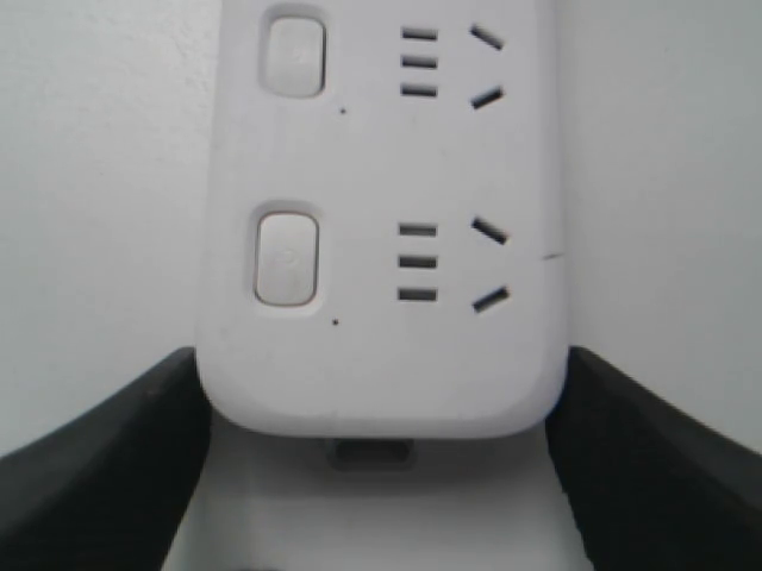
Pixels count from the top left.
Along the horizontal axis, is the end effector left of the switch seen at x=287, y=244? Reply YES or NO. NO
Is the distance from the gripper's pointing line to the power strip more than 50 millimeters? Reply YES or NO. NO
